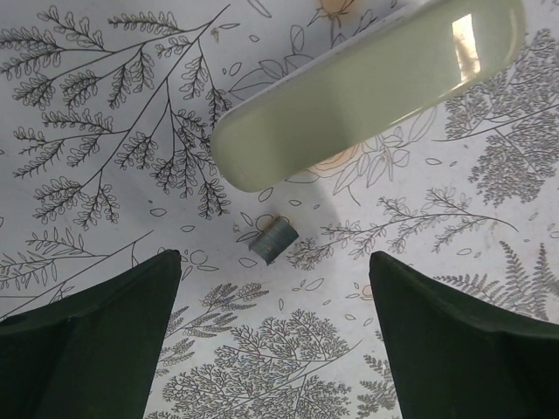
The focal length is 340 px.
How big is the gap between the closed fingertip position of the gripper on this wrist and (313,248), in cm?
3.2

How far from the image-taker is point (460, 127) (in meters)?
0.165

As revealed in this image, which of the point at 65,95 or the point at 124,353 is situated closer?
the point at 124,353

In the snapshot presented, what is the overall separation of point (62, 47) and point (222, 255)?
0.353 feet

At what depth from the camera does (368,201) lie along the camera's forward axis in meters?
0.170

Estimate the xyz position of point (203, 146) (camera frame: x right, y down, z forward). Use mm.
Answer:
(-34, -30, 149)

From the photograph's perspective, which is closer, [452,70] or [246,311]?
[452,70]

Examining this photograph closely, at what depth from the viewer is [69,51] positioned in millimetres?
129

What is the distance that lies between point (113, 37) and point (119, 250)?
0.091m

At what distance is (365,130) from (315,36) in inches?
2.30

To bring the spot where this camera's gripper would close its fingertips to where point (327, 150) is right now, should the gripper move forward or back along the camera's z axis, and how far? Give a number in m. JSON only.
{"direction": "back", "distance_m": 0.037}

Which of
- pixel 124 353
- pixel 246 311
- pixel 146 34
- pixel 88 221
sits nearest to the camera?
pixel 124 353

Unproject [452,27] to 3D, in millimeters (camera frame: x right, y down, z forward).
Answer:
(49, -54, 97)

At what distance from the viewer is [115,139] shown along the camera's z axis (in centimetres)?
14.2

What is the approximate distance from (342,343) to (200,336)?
0.082m

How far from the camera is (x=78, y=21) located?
0.413ft

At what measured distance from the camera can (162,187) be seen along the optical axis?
15.2 cm

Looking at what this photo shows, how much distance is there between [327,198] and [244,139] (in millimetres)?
67

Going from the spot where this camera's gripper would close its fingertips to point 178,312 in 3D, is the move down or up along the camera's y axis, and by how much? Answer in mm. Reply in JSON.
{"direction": "down", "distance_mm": 32}

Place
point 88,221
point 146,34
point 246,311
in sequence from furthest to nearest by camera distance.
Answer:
point 246,311 > point 88,221 > point 146,34

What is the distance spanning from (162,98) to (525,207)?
0.196 meters

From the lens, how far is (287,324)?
0.188 m

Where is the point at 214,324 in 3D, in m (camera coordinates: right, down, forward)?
(-0.036, 0.059, 0.181)

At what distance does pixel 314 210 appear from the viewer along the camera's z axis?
16.7 centimetres

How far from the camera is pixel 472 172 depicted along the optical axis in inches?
6.86

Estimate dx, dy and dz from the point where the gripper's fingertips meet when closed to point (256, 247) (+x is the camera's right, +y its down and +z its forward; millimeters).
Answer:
(-9, -2, 18)

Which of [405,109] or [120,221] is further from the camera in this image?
[120,221]
